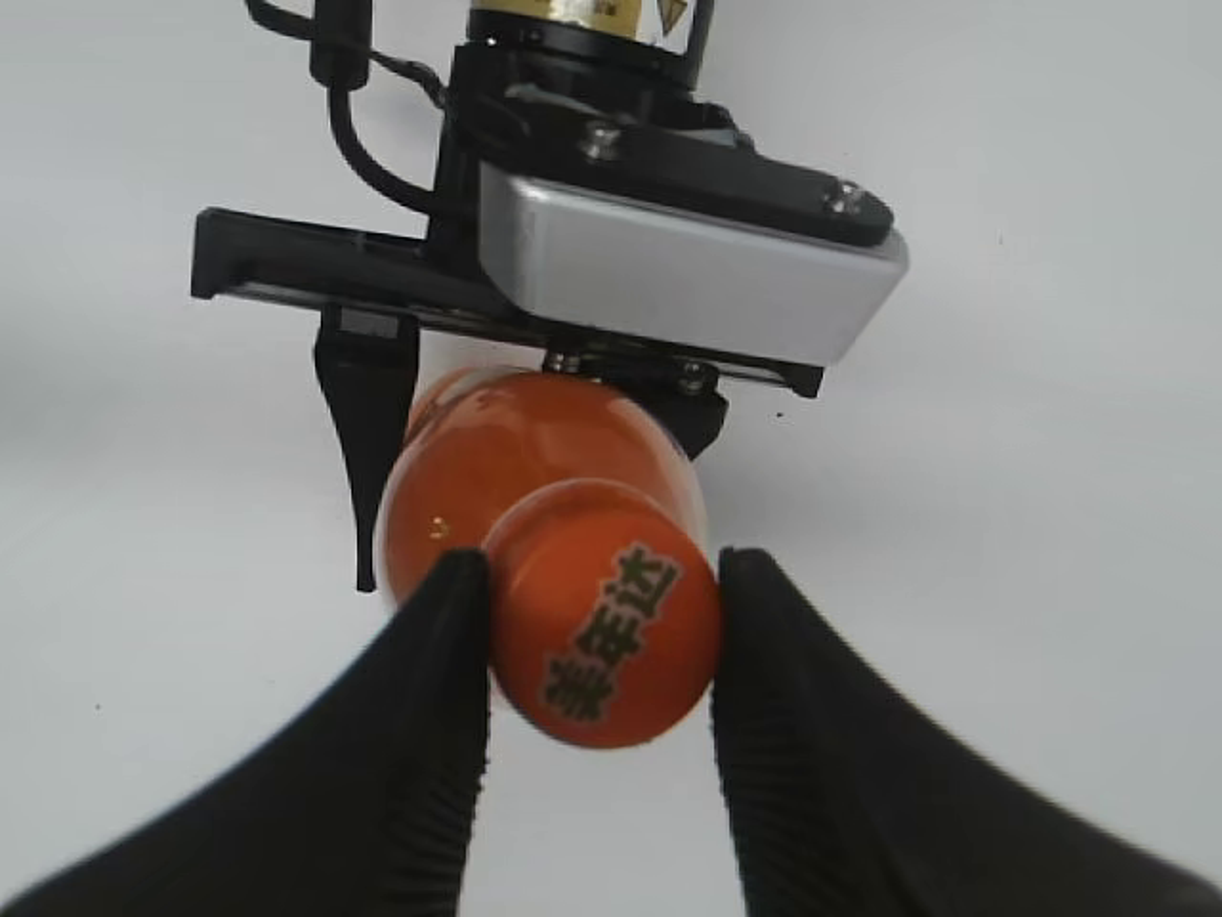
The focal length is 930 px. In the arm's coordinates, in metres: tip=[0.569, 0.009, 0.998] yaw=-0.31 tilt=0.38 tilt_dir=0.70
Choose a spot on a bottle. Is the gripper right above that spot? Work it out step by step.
Bottle: pixel (541, 469)
Where the gripper would land: (606, 621)
Offset right in the image ≈ -0.004 m
Offset up in the image ≈ 0.016 m
Image right, in the arm's axes = (cos(yaw), sin(yaw)) = (cos(-0.31), sin(-0.31)) = (0.952, -0.305)
Image up, in the arm's axes = (-sin(yaw), cos(yaw)) = (0.305, 0.952)
Move = offset right · image right + offset up · image up = -0.004 · (0.952, -0.305) + 0.016 · (0.305, 0.952) = (0.001, 0.016) m
New position = tip + move = (0.569, 0.009) + (0.001, 0.016) = (0.570, 0.025) m
Length of the move = √(0.001² + 0.016²) = 0.016 m
Lined up (within 0.02 m)? 0.016 < 0.02, so yes
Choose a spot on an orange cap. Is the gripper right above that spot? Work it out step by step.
Orange cap: pixel (604, 593)
Where the gripper would land: (606, 621)
Offset right in the image ≈ -0.003 m
Offset up in the image ≈ 0.007 m
Image right, in the arm's axes = (cos(yaw), sin(yaw)) = (cos(-0.31), sin(-0.31)) = (0.952, -0.305)
Image up, in the arm's axes = (-sin(yaw), cos(yaw)) = (0.305, 0.952)
Move = offset right · image right + offset up · image up = -0.003 · (0.952, -0.305) + 0.007 · (0.305, 0.952) = (-0.001, 0.008) m
New position = tip + move = (0.569, 0.009) + (-0.001, 0.008) = (0.568, 0.017) m
Length of the move = √((-0.001)² + 0.008²) = 0.008 m
Lined up (within 0.02 m)? 0.008 < 0.02, so yes
